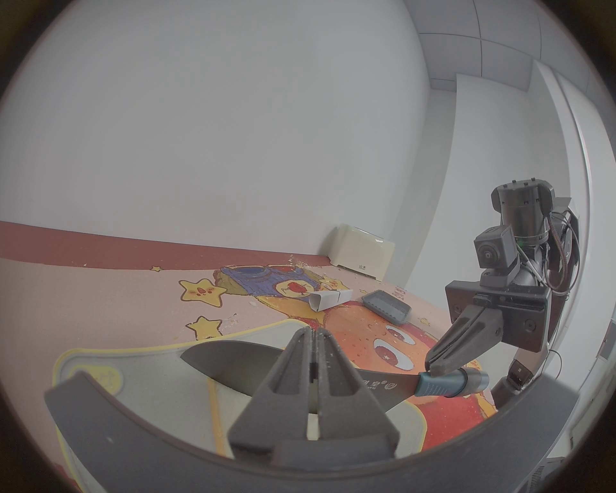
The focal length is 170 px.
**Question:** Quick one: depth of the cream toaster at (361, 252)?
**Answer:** approximately 60 cm

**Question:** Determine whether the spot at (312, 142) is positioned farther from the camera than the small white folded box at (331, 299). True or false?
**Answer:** true

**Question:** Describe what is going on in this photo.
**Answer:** A wrist camera looks past a dark gripper at a table with a colourful cartoon cover, where a large knife lies over a pale cutting board with a yellow edge. A second robot arm on the right has its gripper at the knife's handle. A cream toaster, a small white folded item and a dark grey tray sit farther back near a plain wall.

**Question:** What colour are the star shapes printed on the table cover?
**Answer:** Yellow

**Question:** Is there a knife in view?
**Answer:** Yes, there is.

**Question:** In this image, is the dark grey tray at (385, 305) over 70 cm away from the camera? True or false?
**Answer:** false

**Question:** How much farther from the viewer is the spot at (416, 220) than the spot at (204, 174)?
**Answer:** approximately 95 cm

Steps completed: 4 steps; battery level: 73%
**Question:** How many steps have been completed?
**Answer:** 4 steps

